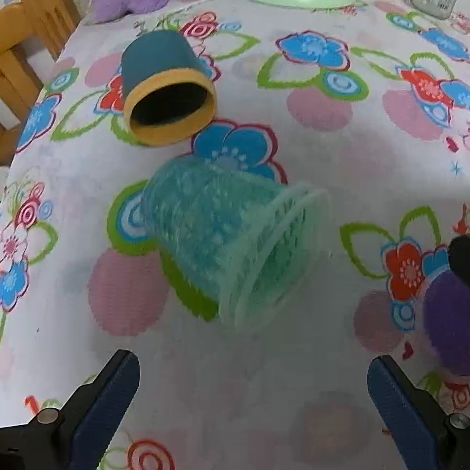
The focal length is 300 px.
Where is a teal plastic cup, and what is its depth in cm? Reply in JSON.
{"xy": [244, 235], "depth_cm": 11.3}
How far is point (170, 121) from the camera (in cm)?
21.5
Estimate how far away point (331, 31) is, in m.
0.261
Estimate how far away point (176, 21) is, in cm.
28.1
